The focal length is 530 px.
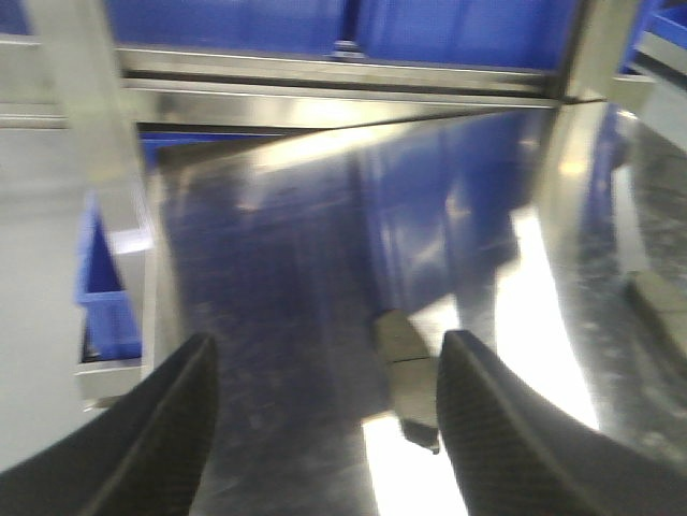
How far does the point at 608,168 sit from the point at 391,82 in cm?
27.9

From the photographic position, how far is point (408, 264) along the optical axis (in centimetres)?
46.1

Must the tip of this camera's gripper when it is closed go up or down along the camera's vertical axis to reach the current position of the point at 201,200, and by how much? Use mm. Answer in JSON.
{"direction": "up", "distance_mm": 65}

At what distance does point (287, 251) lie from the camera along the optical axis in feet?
1.550

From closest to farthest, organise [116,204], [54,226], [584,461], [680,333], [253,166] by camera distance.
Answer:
[584,461] < [680,333] < [253,166] < [116,204] < [54,226]

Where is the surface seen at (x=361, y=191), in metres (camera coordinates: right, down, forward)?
(0.033, -0.045, 0.551)

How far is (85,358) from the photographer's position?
102.7cm

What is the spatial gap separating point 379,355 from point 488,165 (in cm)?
31.1

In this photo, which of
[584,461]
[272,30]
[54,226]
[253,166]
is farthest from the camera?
[54,226]

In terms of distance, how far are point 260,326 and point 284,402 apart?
7.0cm

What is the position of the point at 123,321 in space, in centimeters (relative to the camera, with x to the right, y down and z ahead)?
(-36.0, 15.1, 93.6)

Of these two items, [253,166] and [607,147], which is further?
[607,147]

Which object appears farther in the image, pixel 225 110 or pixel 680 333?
pixel 225 110

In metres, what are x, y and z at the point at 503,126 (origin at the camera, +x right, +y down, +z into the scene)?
(0.223, -0.139, 0.681)

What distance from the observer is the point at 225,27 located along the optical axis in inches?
27.03

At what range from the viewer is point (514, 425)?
83 mm

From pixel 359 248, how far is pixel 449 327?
0.113 meters

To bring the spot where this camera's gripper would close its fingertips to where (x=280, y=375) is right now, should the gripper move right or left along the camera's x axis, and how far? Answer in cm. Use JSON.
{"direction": "left", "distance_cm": 3.4}

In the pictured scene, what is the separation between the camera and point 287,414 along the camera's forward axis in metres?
0.343

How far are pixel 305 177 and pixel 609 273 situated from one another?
30.3 cm

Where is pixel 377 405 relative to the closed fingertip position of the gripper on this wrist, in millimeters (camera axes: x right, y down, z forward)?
(31, 81, 228)

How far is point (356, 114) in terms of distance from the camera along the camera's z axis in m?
0.661

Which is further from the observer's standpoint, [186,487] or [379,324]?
[379,324]

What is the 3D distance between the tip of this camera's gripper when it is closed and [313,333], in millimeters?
280

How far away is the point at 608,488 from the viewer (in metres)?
0.064

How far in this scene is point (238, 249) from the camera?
473mm

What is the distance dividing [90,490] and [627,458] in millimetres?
69
